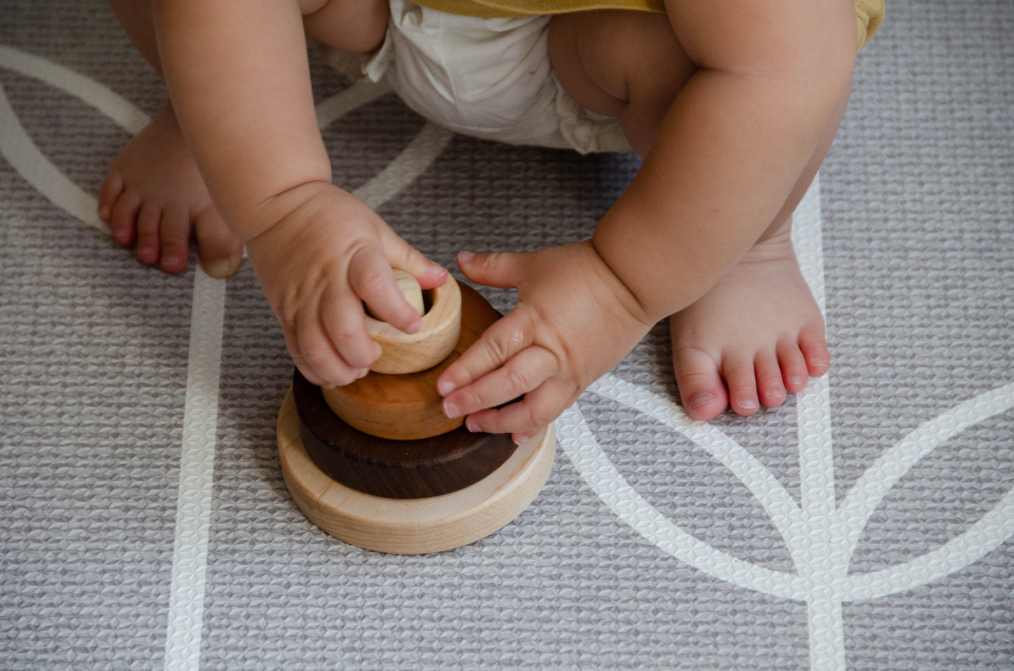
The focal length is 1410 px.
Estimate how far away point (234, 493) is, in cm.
52.8
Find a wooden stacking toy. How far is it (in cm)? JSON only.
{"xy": [408, 441], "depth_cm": 49.1}
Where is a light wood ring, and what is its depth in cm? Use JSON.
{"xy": [412, 513], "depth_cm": 49.8}
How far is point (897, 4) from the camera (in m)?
0.651
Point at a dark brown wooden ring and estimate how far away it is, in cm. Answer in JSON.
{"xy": [394, 455], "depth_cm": 48.5}
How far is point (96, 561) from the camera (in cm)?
51.3
